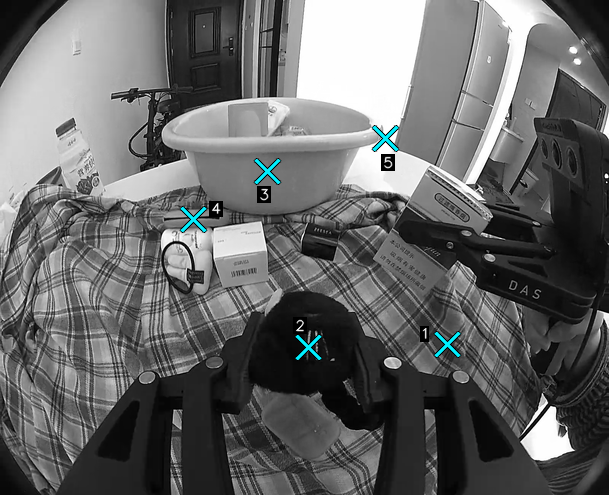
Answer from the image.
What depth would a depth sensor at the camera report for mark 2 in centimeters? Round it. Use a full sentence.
The z-distance from the camera to mark 2 is 8 centimetres.
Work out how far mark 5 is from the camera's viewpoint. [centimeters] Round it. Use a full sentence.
The picture puts mark 5 at a depth of 174 centimetres.
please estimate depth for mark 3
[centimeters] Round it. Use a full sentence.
The estimated depth of mark 3 from the camera is 22 centimetres.
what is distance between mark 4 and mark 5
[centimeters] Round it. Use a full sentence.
Between mark 4 and mark 5, the distance is 199 centimetres.
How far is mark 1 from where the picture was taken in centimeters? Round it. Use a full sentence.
From the lens, mark 1 is about 21 centimetres away.
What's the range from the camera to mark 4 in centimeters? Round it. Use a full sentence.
The distance from the camera to mark 4 is 22 centimetres.
